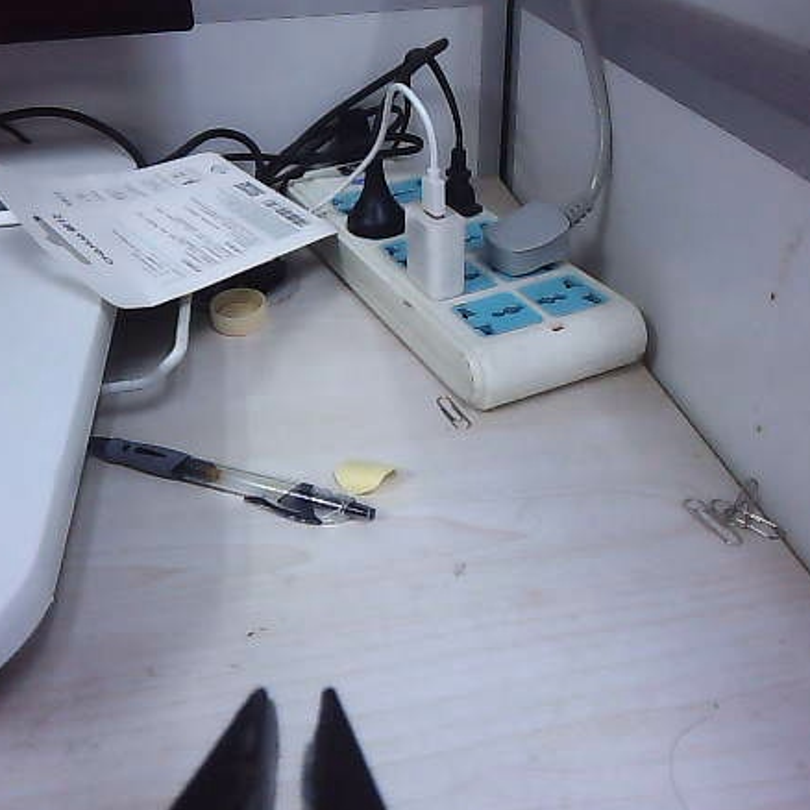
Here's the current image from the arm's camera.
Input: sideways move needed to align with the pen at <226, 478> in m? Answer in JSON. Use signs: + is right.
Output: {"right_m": -0.060}
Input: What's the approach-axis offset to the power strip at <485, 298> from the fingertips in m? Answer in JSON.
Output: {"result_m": 0.315}
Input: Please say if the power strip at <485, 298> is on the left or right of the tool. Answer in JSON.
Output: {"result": "right"}
